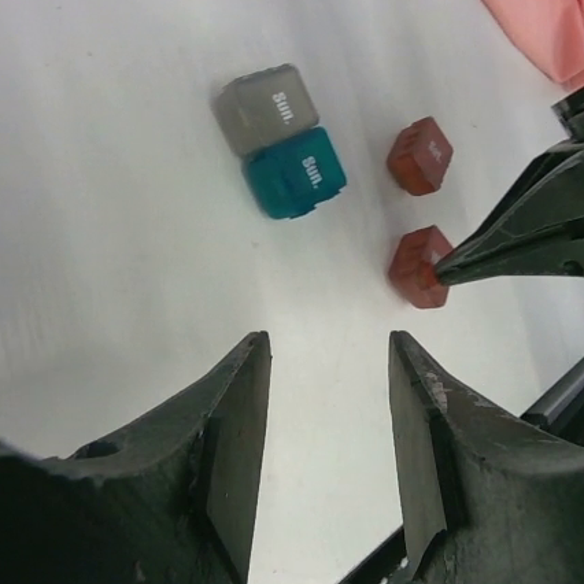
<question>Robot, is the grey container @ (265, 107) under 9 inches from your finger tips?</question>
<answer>yes</answer>
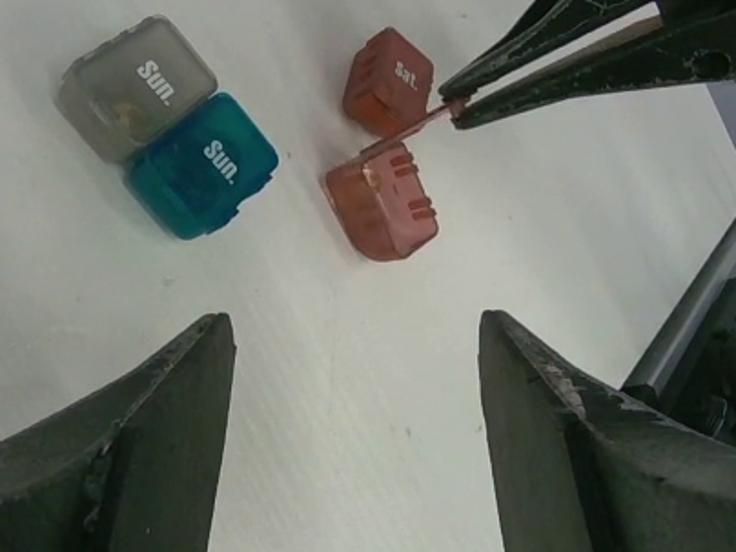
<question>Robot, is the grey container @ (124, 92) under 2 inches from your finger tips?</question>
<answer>no</answer>
